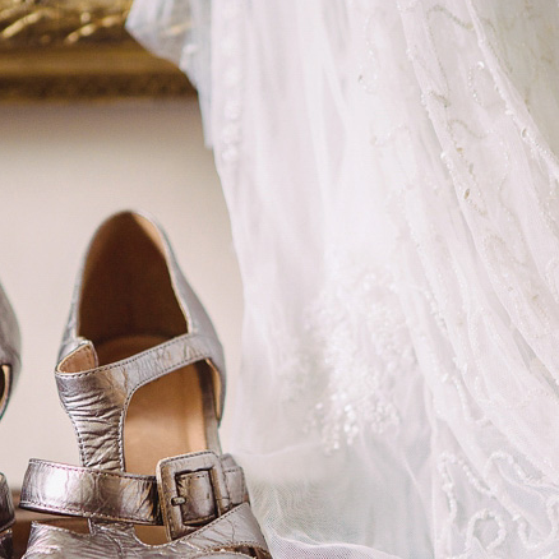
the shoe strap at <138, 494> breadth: 0.7 in
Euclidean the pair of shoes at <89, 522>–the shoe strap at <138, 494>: 1.0 in
